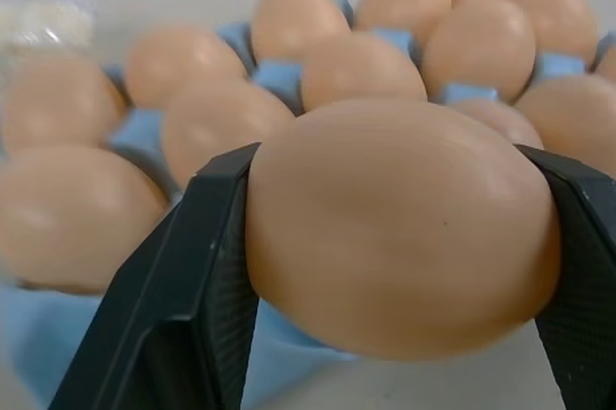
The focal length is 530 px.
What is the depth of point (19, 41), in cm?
27.1
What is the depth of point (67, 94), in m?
0.190
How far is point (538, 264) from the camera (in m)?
0.073
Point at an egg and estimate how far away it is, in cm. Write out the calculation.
Position in the image: (401, 230)
Opposite edges: (246, 229), (558, 229)
Span in the image = 558 - 246 = 312 px
Physical span ≈ 4.5 cm
Distance = focal length × physical span / span in the image = 530 × 4.5 / 312 = 7.6 cm
